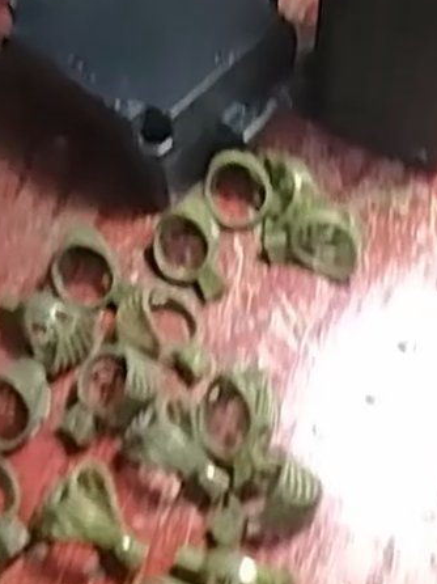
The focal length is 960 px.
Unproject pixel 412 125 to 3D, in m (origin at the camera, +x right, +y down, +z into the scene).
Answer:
(0.067, -0.057, 0.326)

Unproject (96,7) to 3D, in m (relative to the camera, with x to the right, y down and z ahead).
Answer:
(-0.041, -0.095, 0.312)

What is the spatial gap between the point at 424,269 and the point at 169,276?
8.5 cm

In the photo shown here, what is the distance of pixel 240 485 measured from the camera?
0.283 m

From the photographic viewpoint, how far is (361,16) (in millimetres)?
302

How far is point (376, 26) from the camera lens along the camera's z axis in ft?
0.996

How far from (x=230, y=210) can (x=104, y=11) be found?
8.1cm

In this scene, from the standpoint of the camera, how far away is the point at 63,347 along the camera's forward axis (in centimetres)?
29.9

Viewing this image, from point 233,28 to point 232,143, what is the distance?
3.9 centimetres

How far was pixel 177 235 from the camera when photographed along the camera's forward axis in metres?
0.331

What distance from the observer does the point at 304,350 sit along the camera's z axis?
1.022 feet

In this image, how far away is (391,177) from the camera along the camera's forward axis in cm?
33.8

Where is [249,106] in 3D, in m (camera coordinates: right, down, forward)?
(0.010, -0.063, 0.319)

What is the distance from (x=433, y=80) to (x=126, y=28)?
103 millimetres

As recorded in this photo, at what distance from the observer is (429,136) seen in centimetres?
32.5

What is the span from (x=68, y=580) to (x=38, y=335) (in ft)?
0.244

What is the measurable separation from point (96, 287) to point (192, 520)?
0.082m

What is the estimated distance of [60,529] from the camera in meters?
0.283
